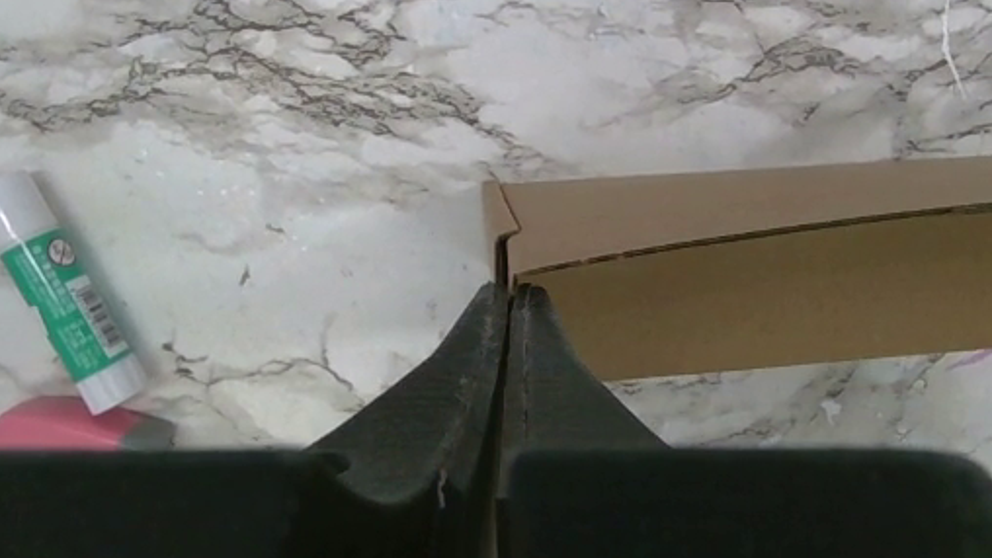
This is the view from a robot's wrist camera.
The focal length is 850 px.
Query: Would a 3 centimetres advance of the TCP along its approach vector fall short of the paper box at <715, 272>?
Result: no
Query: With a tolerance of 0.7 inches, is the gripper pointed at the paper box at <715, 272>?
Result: no
